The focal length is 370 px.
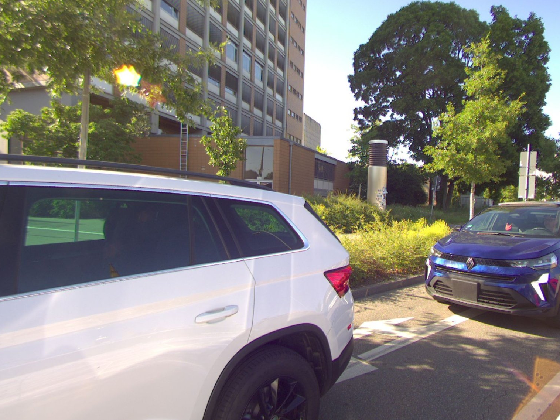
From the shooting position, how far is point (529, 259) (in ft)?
13.9

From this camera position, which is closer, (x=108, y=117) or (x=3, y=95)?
(x=3, y=95)

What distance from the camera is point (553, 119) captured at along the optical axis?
2825 cm

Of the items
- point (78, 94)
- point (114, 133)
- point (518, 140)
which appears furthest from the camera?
point (518, 140)

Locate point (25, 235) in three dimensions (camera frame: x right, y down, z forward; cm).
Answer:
(-99, 10, 149)

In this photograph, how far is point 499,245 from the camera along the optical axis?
4.53 meters

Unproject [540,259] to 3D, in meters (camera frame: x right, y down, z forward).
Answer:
(3.25, 0.59, 4.40)

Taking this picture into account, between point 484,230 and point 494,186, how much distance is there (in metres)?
33.8

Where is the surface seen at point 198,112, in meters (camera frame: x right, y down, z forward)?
(-1.06, -1.24, 4.88)

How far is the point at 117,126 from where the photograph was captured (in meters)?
21.0

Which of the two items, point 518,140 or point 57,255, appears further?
point 518,140

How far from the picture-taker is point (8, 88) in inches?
186

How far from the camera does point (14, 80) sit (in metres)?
4.24

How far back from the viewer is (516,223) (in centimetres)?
639

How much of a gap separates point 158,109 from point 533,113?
99.9 ft

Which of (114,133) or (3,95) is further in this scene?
(114,133)

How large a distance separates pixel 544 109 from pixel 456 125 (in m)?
22.9

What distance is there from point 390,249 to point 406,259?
1.24ft

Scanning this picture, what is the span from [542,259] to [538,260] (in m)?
0.07

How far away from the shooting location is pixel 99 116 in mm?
22631

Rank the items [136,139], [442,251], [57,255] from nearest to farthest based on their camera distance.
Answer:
[57,255], [442,251], [136,139]

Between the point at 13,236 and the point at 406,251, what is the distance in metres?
7.15

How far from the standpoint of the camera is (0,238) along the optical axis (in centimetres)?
138
